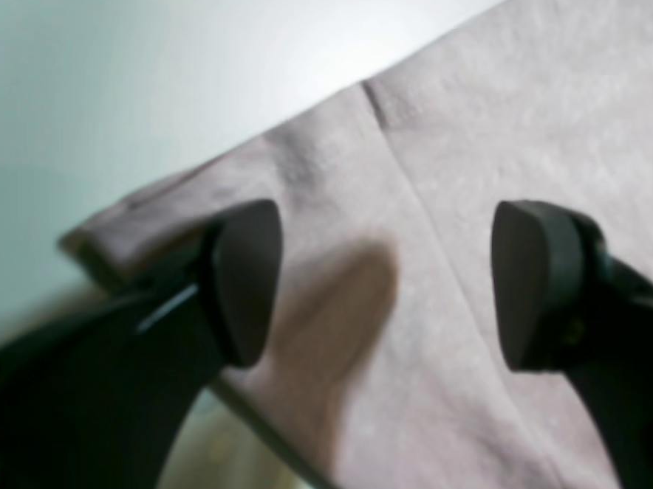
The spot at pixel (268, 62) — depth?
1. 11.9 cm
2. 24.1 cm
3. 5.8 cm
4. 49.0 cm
1.
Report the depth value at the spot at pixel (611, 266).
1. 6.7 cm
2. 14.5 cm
1.
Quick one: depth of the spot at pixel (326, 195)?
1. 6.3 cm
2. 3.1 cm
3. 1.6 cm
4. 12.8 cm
4.
